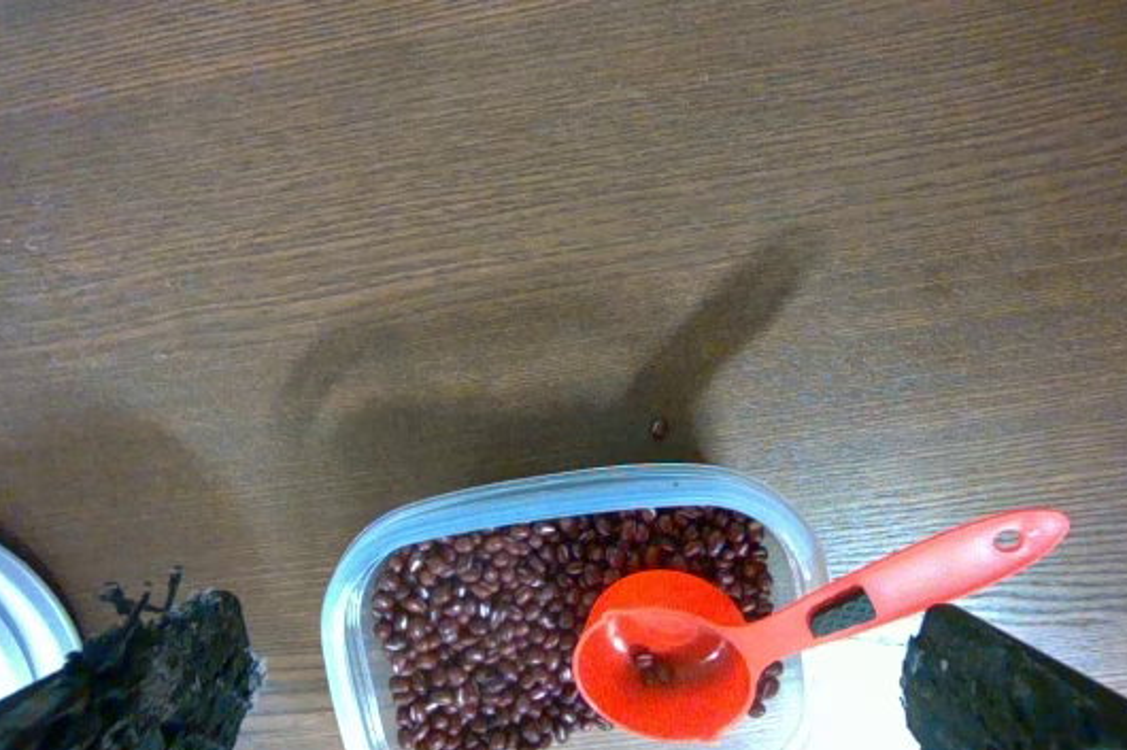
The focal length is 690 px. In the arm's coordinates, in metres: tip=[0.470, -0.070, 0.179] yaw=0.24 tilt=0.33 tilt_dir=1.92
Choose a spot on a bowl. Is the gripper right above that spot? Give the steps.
Bowl: at (632, 481)
Spot straight below the gripper: (606, 420)
Error right in the picture ≈ 0.009 m
Error up in the picture ≈ -0.007 m
Picture right, in the arm's axes = (cos(yaw), sin(yaw)) = (cos(0.24), sin(0.24)) = (0.971, 0.238)
Picture up, in the arm's axes = (-sin(yaw), cos(yaw)) = (-0.238, 0.971)
Move = error right * picture right + error up * picture up = 0.009 * (0.971, 0.238) + (-0.007) * (-0.238, 0.971) = (0.010, -0.005) m
Target = tip + move = (0.470, -0.070) + (0.010, -0.005) = (0.480, -0.075) m
Length of the move = sqrt(0.010^2 + (-0.005)^2) = 0.011 m
Lined up (within 0.02 m)? 0.011 < 0.02, so yes
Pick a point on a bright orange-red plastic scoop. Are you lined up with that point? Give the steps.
Bright orange-red plastic scoop: at (662, 612)
Spot straight below the gripper: (606, 420)
Error right in the picture ≈ 0.019 m
Error up in the picture ≈ -0.050 m
Picture right, in the arm's axes = (cos(yaw), sin(yaw)) = (cos(0.24), sin(0.24)) = (0.971, 0.238)
Picture up, in the arm's axes = (-sin(yaw), cos(yaw)) = (-0.238, 0.971)
Move = error right * picture right + error up * picture up = 0.019 * (0.971, 0.238) + (-0.050) * (-0.238, 0.971) = (0.030, -0.044) m
Target = tip + move = (0.470, -0.070) + (0.030, -0.044) = (0.500, -0.114) m
Length of the move = sqrt(0.030^2 + (-0.044)^2) = 0.053 m
Lined up (within 0.02 m)? 0.053 >= 0.02, so no
